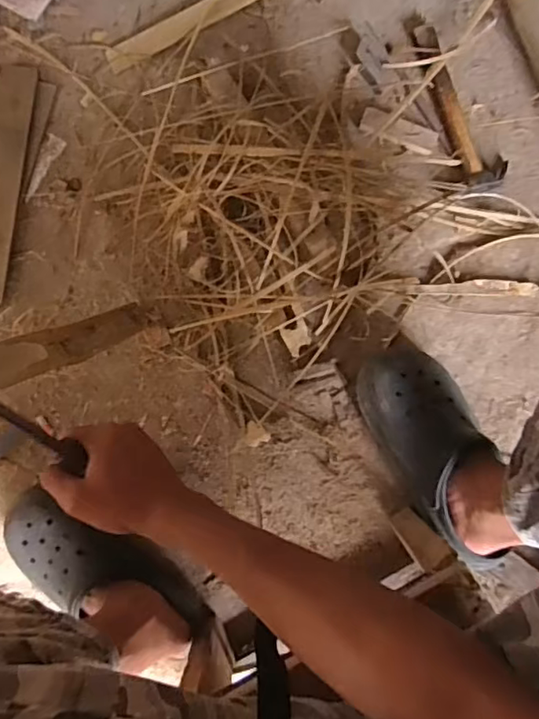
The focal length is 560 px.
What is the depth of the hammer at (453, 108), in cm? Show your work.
Opposite edges: (424, 24), (490, 190)
True size across the line of sight ≈ 23.7 cm
Apparent size = √((490 - 424)² + (190 - 24)²) = 179 px
Distance from the camera = focal length × true size / apparent size = 560 × 23.7 / 179 = 74.1 cm
